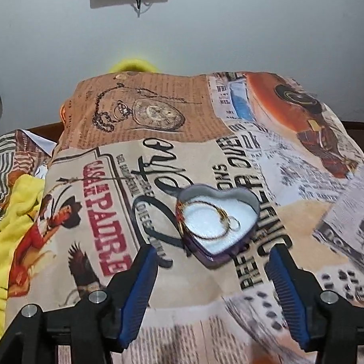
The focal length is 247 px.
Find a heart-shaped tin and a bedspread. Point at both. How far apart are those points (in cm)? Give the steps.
Heart-shaped tin: at (214, 252), depth ~ 24.8 cm
Bedspread: at (294, 178), depth ~ 36.1 cm
Difference in the image plane ~ 14.6 cm
Depth difference = 36.1 - 24.8 = 11.3 cm
Distance = sqrt(difference in the image plane**2 + depth difference**2) = sqrt(14.6**2 + 11.3**2) = 18.5 cm
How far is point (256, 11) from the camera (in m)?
1.137
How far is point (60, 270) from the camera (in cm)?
24.1
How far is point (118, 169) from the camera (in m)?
0.390
